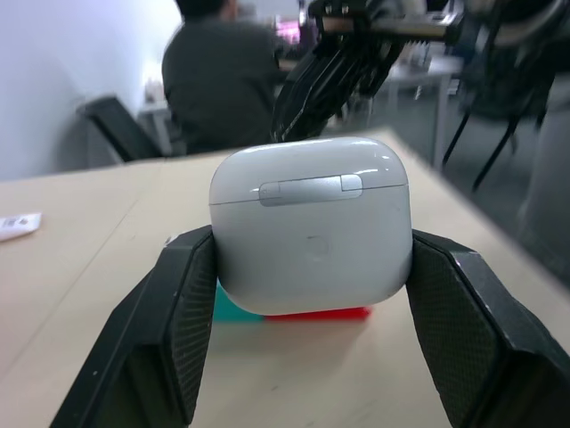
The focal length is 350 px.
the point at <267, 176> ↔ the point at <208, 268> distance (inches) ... 1.1
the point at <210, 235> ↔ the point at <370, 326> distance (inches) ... 7.8
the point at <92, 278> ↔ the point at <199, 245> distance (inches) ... 13.2
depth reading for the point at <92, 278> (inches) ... 14.4
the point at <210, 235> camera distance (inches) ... 3.7
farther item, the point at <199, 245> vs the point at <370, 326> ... point at <370, 326>
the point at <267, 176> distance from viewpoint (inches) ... 3.5
